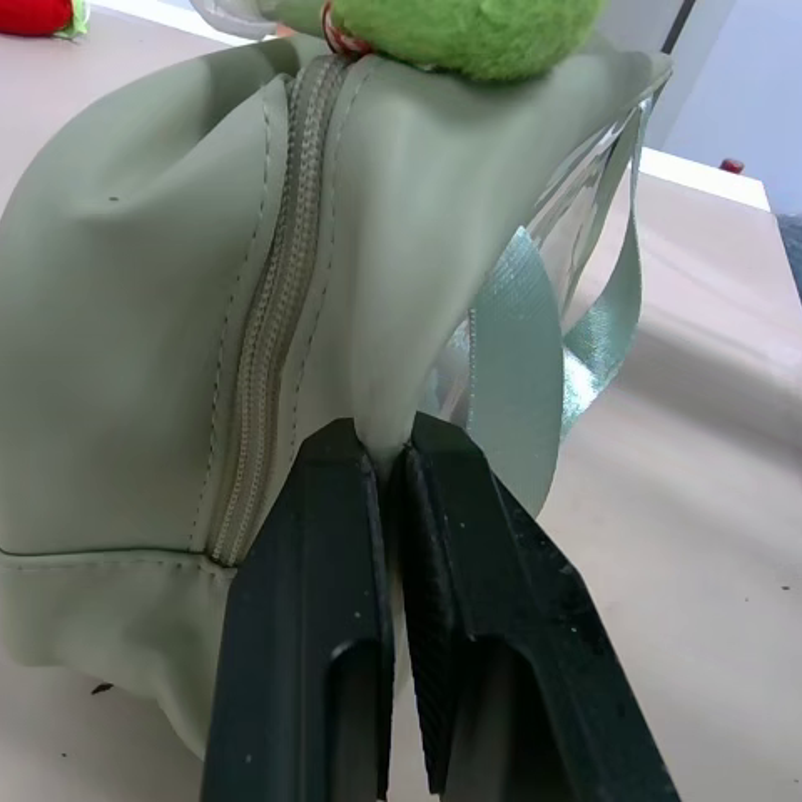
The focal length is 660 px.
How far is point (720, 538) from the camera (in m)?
0.27
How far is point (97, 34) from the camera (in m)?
0.64
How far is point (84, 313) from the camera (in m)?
0.10
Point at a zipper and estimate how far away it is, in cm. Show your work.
Position in the image: (274, 313)
Endpoints: (227, 563), (326, 56)
Apparent size = √((326 − 227)² + (563 − 56)²) = 517 px
Real size ≈ 8.5 cm
Distance from the camera = focal length × real size / apparent size = 660 × 8.5 / 517 = 10.9 cm
